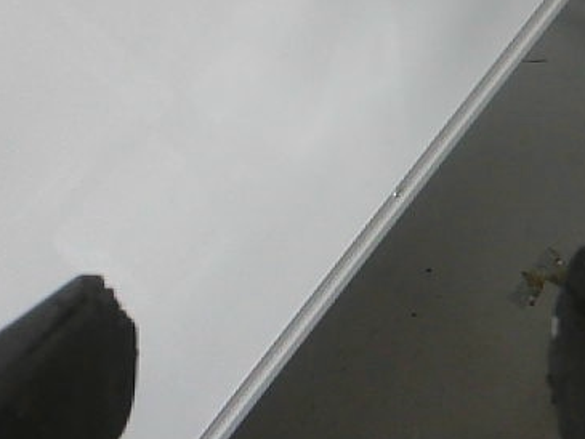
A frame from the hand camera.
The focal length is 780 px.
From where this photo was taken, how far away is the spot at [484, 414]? I'd say 1.070 meters.
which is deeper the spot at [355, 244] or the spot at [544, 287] The spot at [544, 287] sits farther back.
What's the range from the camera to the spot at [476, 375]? Around 1.085 meters.
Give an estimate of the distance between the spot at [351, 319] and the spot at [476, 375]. They're about 0.188 meters apart.
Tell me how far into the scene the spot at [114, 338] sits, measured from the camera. About 0.112 meters from the camera.
